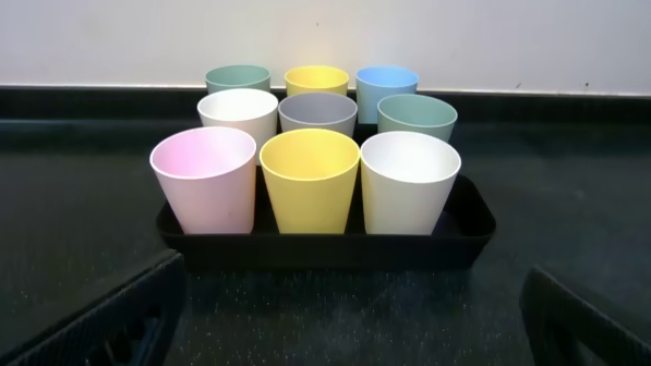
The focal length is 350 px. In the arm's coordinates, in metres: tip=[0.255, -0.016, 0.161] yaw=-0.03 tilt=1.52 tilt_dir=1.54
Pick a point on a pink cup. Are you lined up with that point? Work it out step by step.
Pink cup: pixel (202, 159)
Going straight down, the gripper lands: below the image
Error right in the image: about -0.114 m
Error up in the image: about 0.172 m
Image right, in the arm's axes = (cos(yaw), sin(yaw)) = (cos(-0.03), sin(-0.03)) = (1.000, -0.030)
Image up, in the arm's axes = (-sin(yaw), cos(yaw)) = (0.030, 1.000)
Move = error right * image right + error up * image up = -0.114 * (1.000, -0.030) + 0.172 * (0.030, 1.000) = (-0.109, 0.175) m
Target = tip + move = (0.255, -0.016) + (-0.109, 0.175) = (0.146, 0.159) m
Distance to move = sqrt((-0.109)^2 + 0.175^2) = 0.206 m
Lined up (within 0.02 m)? 0.206 >= 0.02, so no
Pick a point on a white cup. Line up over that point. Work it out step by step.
White cup: pixel (412, 162)
Going straight down, the gripper lands: below the image
Error right in the image: about 0.054 m
Error up in the image: about 0.201 m
Image right, in the arm's axes = (cos(yaw), sin(yaw)) = (cos(-0.03), sin(-0.03)) = (1.000, -0.030)
Image up, in the arm's axes = (-sin(yaw), cos(yaw)) = (0.030, 1.000)
Move = error right * image right + error up * image up = 0.054 * (1.000, -0.030) + 0.201 * (0.030, 1.000) = (0.060, 0.199) m
Target = tip + move = (0.255, -0.016) + (0.060, 0.199) = (0.315, 0.183) m
Distance to move = sqrt(0.060^2 + 0.199^2) = 0.208 m
Lined up before moving (within 0.02 m)? 0.208 >= 0.02, so no
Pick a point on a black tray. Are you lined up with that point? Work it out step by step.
Black tray: pixel (262, 249)
Going straight down, the gripper lands: below the image
Error right in the image: about -0.060 m
Error up in the image: about 0.129 m
Image right, in the arm's axes = (cos(yaw), sin(yaw)) = (cos(-0.03), sin(-0.03)) = (1.000, -0.030)
Image up, in the arm's axes = (-sin(yaw), cos(yaw)) = (0.030, 1.000)
Move = error right * image right + error up * image up = -0.060 * (1.000, -0.030) + 0.129 * (0.030, 1.000) = (-0.056, 0.131) m
Target = tip + move = (0.255, -0.016) + (-0.056, 0.131) = (0.199, 0.115) m
Distance to move = sqrt((-0.056)^2 + 0.131^2) = 0.142 m
Lined up (within 0.02 m)? 0.142 >= 0.02, so no
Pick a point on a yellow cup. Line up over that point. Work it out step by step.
Yellow cup: pixel (311, 157)
Going straight down, the gripper lands: below the image
Error right in the image: about -0.031 m
Error up in the image: about 0.195 m
Image right, in the arm's axes = (cos(yaw), sin(yaw)) = (cos(-0.03), sin(-0.03)) = (1.000, -0.030)
Image up, in the arm's axes = (-sin(yaw), cos(yaw)) = (0.030, 1.000)
Move = error right * image right + error up * image up = -0.031 * (1.000, -0.030) + 0.195 * (0.030, 1.000) = (-0.025, 0.196) m
Target = tip + move = (0.255, -0.016) + (-0.025, 0.196) = (0.230, 0.180) m
Distance to move = sqrt((-0.025)^2 + 0.196^2) = 0.198 m
Lined up before moving (within 0.02 m)? 0.198 >= 0.02, so no
